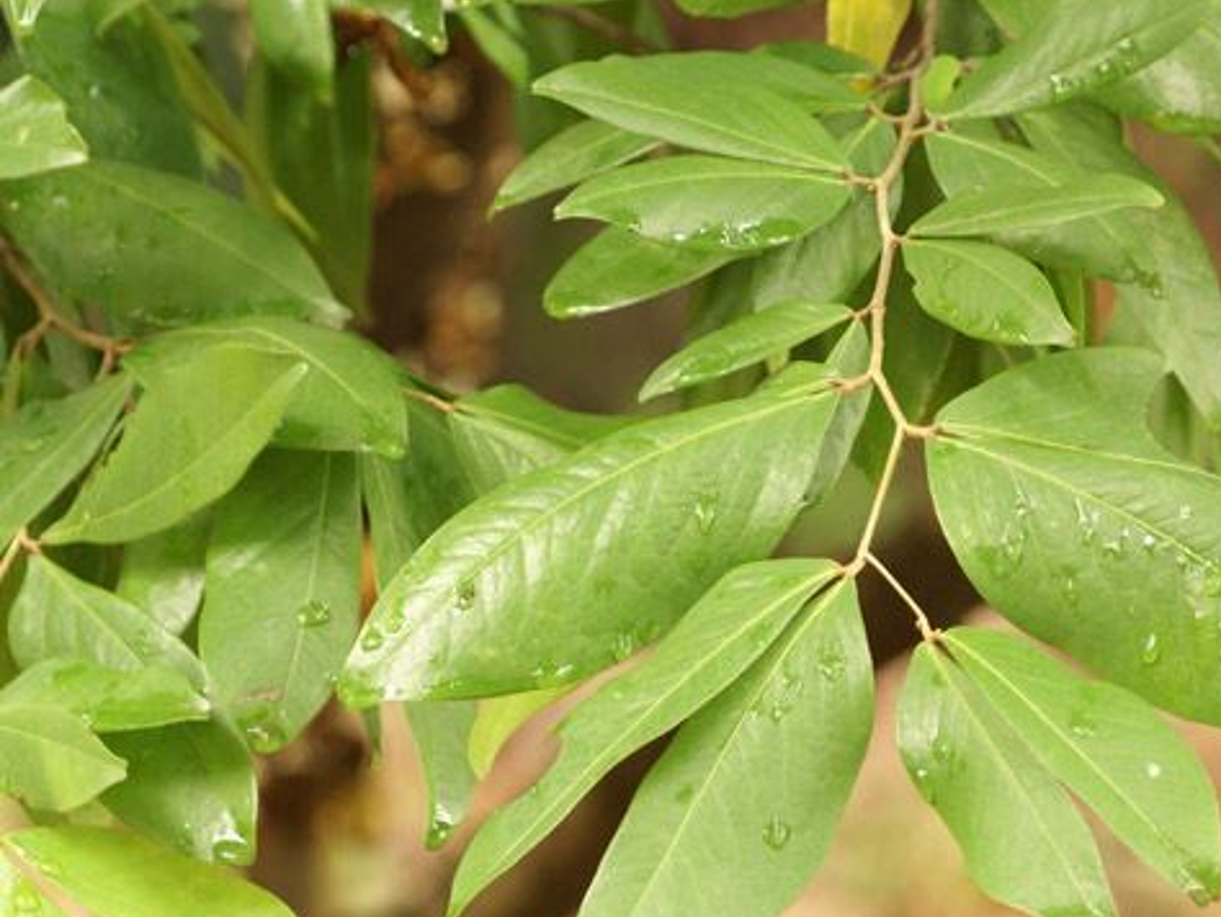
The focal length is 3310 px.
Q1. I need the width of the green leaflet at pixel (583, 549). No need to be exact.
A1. Roughly 3 cm.

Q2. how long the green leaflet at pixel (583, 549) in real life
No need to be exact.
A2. Roughly 9 cm.

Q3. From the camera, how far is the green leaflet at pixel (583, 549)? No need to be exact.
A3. Roughly 53 cm.

